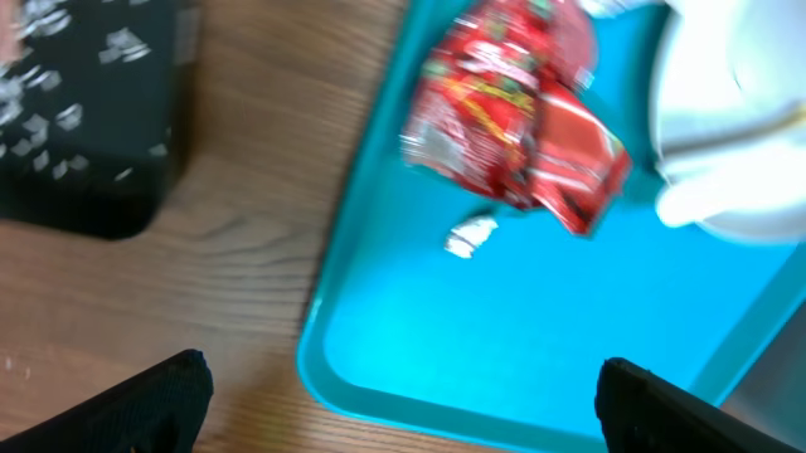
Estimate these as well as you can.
Q1. Where's the small white scrap at (471, 233) relative to the claw, left or right? Tell me briefly.
A1. To center on the small white scrap at (471, 233), the arm must translate right.

Q2. What's the camera depth reading for the small white scrap at (471, 233)? Round it. Tell me briefly.
A2. From the viewpoint of this photo, the small white scrap at (471, 233) is 0.24 m away.

